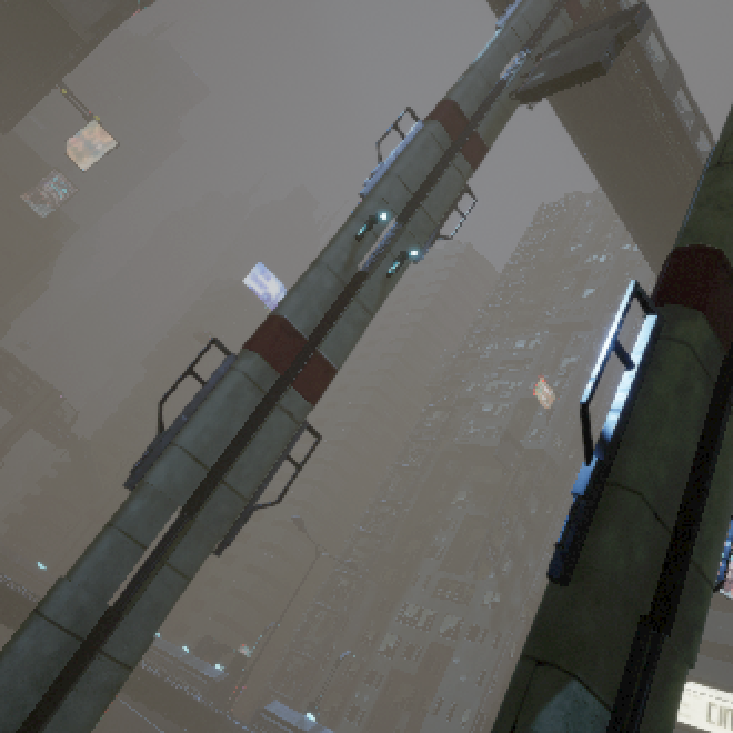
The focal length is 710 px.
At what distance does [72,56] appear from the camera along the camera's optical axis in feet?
160

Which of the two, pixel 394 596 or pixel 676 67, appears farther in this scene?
pixel 394 596

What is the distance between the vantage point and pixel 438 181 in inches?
790

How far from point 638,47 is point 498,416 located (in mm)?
48268

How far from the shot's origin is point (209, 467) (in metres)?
15.8

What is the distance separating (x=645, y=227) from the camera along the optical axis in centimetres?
3721

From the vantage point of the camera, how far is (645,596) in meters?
7.09

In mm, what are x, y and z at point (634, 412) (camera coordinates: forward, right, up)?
(7665, 3003, -477)

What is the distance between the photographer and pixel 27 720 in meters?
13.9

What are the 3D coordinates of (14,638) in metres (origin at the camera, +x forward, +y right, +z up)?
(14.05, -5.93, -4.56)

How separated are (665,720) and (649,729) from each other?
0.30 m

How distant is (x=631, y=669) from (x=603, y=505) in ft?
5.08

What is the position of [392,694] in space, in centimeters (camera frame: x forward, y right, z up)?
(6614, 292, -2785)

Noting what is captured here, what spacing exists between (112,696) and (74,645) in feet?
4.15

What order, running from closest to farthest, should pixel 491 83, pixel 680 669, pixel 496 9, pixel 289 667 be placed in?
pixel 680 669 < pixel 491 83 < pixel 496 9 < pixel 289 667

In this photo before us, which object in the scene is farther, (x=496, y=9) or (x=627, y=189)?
(x=627, y=189)

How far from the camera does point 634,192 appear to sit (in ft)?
117

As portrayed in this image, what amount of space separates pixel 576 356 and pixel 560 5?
169 feet

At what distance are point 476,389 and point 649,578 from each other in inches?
2880

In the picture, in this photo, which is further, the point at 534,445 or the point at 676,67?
the point at 534,445

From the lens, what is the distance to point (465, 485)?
2953 inches

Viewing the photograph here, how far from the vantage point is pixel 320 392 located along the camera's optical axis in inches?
687

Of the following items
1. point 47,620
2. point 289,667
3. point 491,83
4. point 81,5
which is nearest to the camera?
point 47,620
